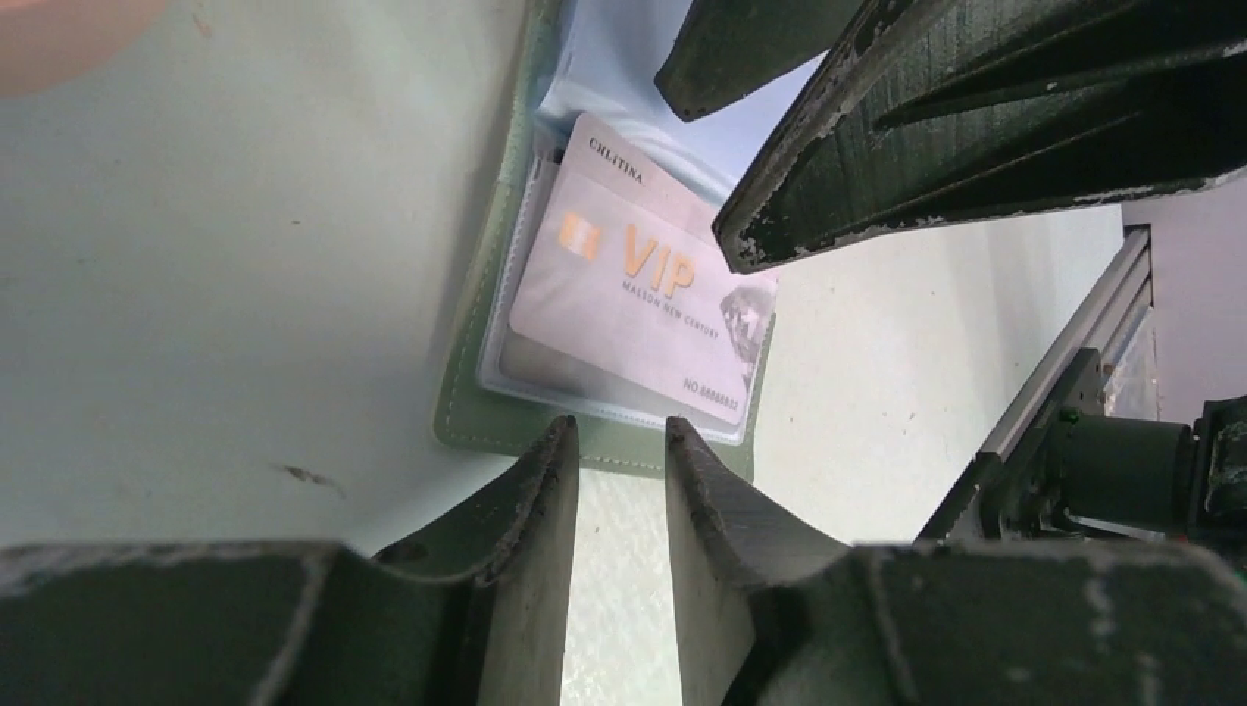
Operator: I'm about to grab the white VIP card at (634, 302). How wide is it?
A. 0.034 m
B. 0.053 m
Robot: B. 0.053 m
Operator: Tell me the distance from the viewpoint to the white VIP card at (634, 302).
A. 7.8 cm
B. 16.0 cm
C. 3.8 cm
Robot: B. 16.0 cm
